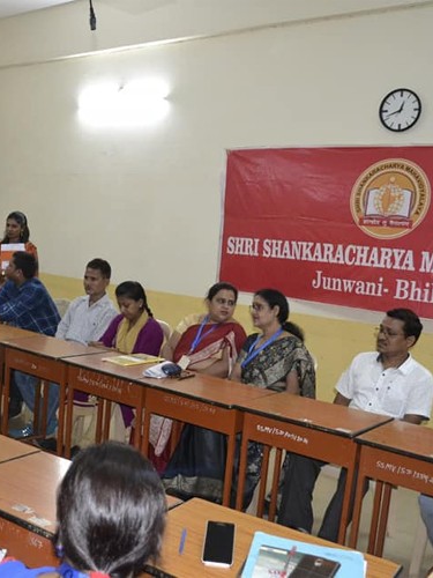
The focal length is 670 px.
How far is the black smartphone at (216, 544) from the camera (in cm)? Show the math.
Opposite edges: (217, 520), (218, 567)
Real size across the view: about 11.5 cm
Size in pixels = sqrt((218 - 217)^2 + (567 - 520)^2) = 47 px
Depth = focal length * real size / size in pixels = 670 * 11.5 / 47 = 163.9 cm
